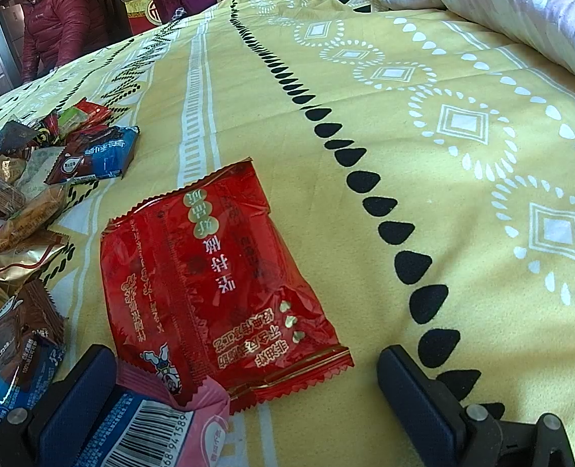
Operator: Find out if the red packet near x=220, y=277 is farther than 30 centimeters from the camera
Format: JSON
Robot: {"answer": false}
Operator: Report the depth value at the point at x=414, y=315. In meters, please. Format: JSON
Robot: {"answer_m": 0.105}
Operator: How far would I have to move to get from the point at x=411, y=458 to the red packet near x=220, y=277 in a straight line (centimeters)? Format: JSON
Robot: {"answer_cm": 8.8}
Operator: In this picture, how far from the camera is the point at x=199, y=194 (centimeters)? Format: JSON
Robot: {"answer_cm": 11.8}
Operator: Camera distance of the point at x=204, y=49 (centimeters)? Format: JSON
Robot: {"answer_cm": 43.2}
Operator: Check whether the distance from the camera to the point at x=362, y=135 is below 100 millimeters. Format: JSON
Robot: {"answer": false}
